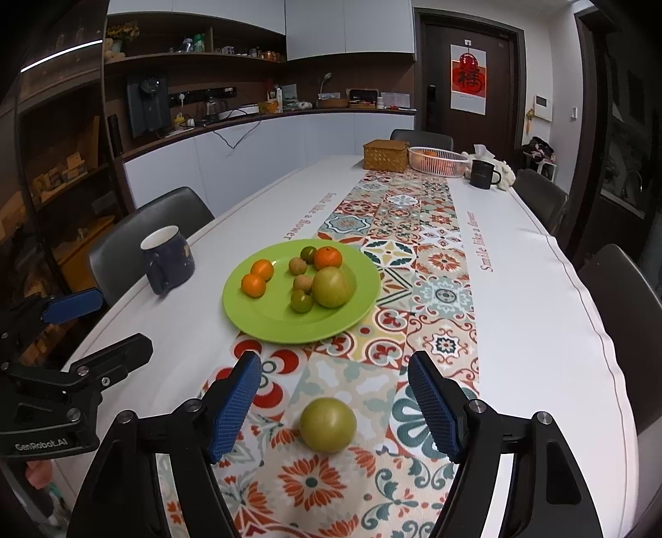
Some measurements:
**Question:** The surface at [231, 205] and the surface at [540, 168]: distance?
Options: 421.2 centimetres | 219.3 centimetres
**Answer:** 219.3 centimetres

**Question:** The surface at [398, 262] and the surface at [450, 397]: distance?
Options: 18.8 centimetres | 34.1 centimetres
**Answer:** 34.1 centimetres

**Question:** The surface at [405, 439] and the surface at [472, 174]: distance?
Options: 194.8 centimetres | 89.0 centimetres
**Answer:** 89.0 centimetres

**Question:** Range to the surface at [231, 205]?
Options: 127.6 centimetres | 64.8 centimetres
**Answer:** 127.6 centimetres

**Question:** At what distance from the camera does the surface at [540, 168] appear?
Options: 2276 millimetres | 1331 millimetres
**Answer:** 1331 millimetres

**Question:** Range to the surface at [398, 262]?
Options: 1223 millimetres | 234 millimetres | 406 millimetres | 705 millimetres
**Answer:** 406 millimetres

